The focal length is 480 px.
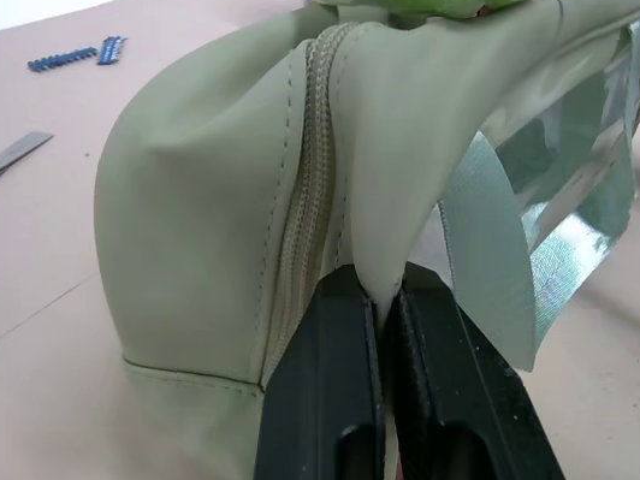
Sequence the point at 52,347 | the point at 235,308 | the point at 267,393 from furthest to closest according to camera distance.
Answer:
the point at 52,347, the point at 235,308, the point at 267,393

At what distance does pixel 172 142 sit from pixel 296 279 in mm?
39

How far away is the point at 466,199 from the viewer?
0.101 metres

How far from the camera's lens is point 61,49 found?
1.554ft

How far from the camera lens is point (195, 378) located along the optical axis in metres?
0.123

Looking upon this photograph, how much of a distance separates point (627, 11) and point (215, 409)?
0.167m

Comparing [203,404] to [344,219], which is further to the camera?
[203,404]

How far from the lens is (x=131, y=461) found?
0.179 m

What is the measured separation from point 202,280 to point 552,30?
0.102 meters

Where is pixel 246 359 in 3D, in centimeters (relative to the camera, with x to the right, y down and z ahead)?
(-1.8, 2.9, 11.5)

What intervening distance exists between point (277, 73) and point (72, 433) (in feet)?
0.544

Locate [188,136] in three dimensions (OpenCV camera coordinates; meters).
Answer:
(-0.028, -0.022, 0.101)

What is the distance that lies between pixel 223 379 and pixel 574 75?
5.17 inches

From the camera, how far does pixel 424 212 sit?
0.081m

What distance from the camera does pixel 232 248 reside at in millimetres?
108

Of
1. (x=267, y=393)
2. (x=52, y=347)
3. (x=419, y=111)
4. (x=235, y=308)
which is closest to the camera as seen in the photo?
(x=267, y=393)

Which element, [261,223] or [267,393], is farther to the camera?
[261,223]

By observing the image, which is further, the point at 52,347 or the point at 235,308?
the point at 52,347

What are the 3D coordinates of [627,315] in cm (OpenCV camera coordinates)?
(16.4, 4.0, 24.8)

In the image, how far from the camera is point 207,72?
4.45 inches

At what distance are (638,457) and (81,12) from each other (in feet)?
2.153

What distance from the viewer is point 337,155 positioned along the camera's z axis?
9.5cm

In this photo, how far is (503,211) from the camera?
0.107m
